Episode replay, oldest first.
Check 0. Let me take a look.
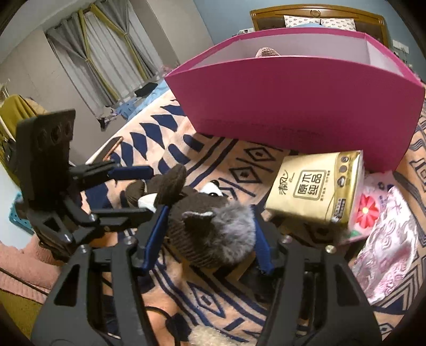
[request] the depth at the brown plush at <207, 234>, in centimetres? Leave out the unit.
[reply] 9.5
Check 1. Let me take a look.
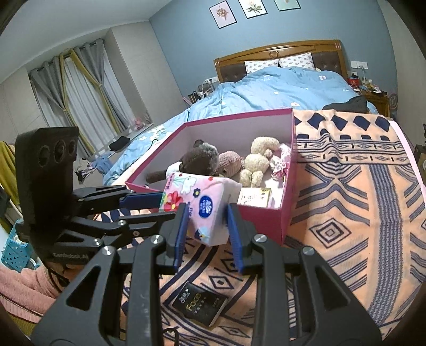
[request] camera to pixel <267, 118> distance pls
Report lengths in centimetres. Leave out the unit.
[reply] 31.7
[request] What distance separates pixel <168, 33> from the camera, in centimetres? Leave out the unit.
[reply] 200.7
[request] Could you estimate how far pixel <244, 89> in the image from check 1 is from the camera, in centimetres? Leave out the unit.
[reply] 124.6
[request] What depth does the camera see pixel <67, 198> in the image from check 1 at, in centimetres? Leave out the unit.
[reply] 12.8
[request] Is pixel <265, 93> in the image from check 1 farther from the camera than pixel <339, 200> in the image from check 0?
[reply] yes
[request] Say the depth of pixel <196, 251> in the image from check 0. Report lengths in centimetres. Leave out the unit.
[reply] 9.6
